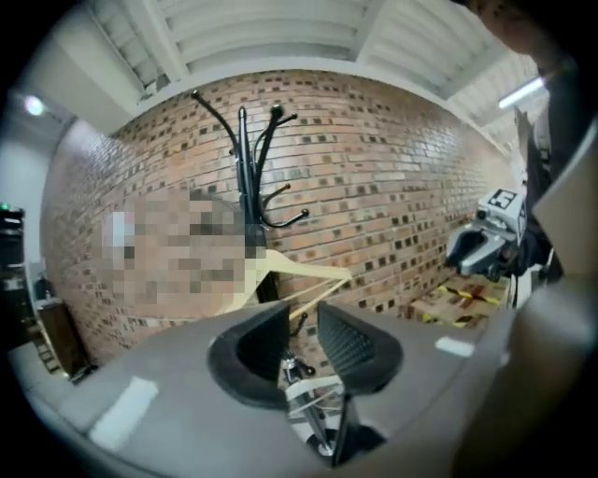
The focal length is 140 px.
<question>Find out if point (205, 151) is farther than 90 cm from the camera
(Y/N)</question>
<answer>N.</answer>
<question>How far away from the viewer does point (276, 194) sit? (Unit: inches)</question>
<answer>16.7</answer>
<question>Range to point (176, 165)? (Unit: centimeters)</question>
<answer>52.0</answer>
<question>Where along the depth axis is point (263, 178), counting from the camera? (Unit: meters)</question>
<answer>0.573</answer>
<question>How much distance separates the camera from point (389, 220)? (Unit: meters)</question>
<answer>0.643</answer>
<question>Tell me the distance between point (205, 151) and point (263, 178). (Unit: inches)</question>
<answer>13.2</answer>
